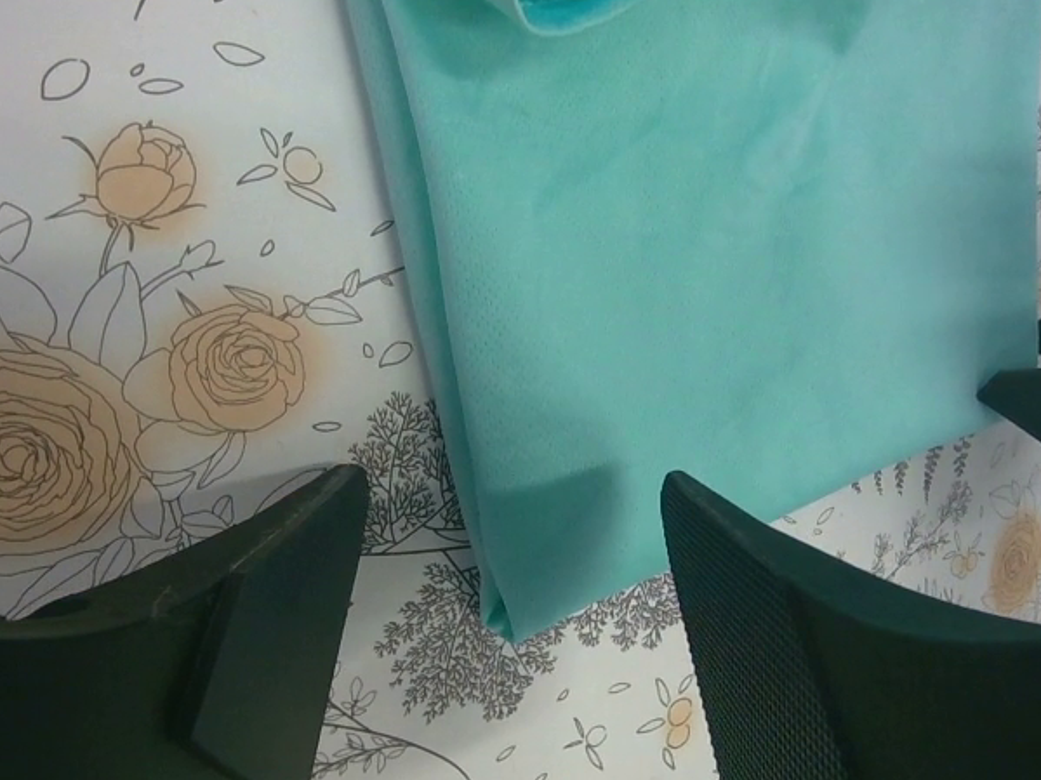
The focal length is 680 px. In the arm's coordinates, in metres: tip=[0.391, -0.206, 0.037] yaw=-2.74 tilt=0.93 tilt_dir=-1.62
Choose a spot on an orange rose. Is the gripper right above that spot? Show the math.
Orange rose: at (54, 428)
Where the gripper would land: (498, 479)
Gap right in the picture ≈ -0.084 m
Gap up in the picture ≈ 0.015 m
Picture right, in the arm's axes = (cos(yaw), sin(yaw)) = (cos(-2.74), sin(-2.74)) = (-0.920, -0.391)
Picture up, in the arm's axes = (-sin(yaw), cos(yaw)) = (0.391, -0.920)
Move = gap right * picture right + gap up * picture up = -0.084 * (-0.920, -0.391) + 0.015 * (0.391, -0.920) = (0.083, 0.019) m
Target = tip + move = (0.391, -0.206) + (0.083, 0.019) = (0.474, -0.187) m
Length of the move = sqrt(0.083^2 + 0.019^2) = 0.085 m
Lined up (within 0.02 m)? 0.085 >= 0.02, so no
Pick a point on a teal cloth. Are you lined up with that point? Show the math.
Teal cloth: at (715, 228)
Where the gripper would land: (498, 479)
Gap right in the picture ≈ 0.064 m
Gap up in the picture ≈ 0.062 m
Picture right, in the arm's axes = (cos(yaw), sin(yaw)) = (cos(-2.74), sin(-2.74)) = (-0.920, -0.391)
Picture up, in the arm's axes = (-sin(yaw), cos(yaw)) = (0.391, -0.920)
Move = gap right * picture right + gap up * picture up = 0.064 * (-0.920, -0.391) + 0.062 * (0.391, -0.920) = (-0.035, -0.082) m
Target = tip + move = (0.391, -0.206) + (-0.035, -0.082) = (0.356, -0.288) m
Length of the move = sqrt((-0.035)^2 + (-0.082)^2) = 0.089 m
Lined up (within 0.02 m)? 0.089 >= 0.02, so no
